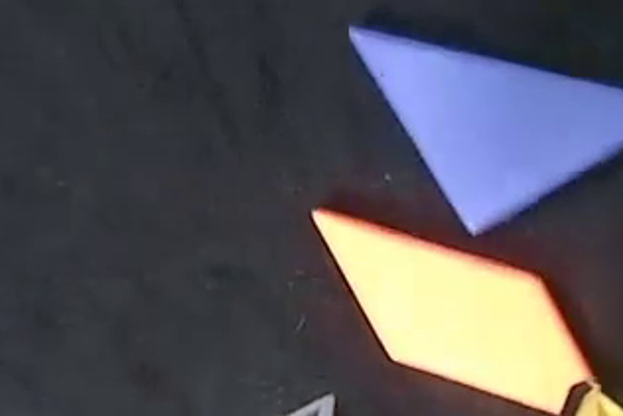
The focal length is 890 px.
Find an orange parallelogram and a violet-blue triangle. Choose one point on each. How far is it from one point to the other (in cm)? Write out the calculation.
Orange parallelogram: at (462, 316), depth ≈ 18.5 cm
Violet-blue triangle: at (511, 121), depth ≈ 17.6 cm
Difference in the image plane ≈ 4.0 cm
Depth difference = 18.5 − 17.6 = 0.9 cm
Straight-line distance = √(difference in the image plane² + depth difference²) = √(4.0² + 0.9²) = 4.1 cm
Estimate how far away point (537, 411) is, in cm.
19.3
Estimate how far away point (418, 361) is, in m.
0.190
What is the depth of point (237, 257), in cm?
19.7
